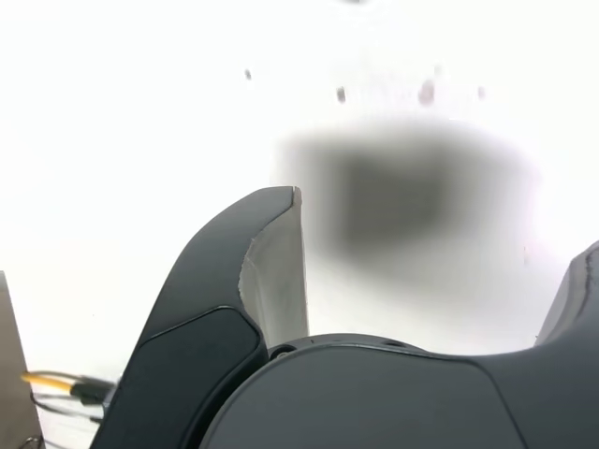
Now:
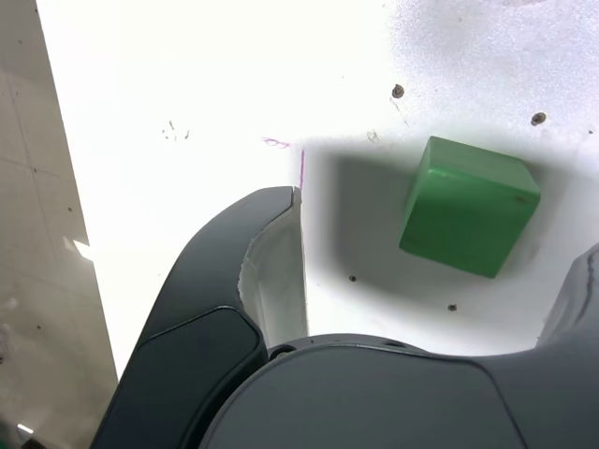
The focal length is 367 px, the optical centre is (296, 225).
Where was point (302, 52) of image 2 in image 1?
out of view
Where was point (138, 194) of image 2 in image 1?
out of view
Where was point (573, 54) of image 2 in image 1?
out of view
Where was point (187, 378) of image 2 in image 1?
on the gripper
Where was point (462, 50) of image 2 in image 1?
out of view
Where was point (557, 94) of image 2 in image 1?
out of view
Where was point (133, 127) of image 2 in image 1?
out of view
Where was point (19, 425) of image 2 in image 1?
out of view
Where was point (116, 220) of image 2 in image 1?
out of view
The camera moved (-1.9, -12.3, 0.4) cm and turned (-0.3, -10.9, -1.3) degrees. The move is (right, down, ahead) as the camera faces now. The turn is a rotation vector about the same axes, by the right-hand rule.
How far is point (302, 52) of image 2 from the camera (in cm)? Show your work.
Same point in image 1: out of view, so can't triangulate
Depth by eye ≈ 16.8 cm
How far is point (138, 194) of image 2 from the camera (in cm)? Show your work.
Same point in image 1: out of view, so can't triangulate
Depth by eye ≈ 24.2 cm
